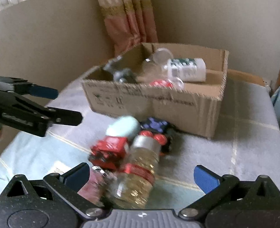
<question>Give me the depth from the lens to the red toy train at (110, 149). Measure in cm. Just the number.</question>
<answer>22.0</answer>
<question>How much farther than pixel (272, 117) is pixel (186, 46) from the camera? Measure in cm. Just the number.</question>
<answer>14.1</answer>
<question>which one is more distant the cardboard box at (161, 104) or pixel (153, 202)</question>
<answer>cardboard box at (161, 104)</answer>
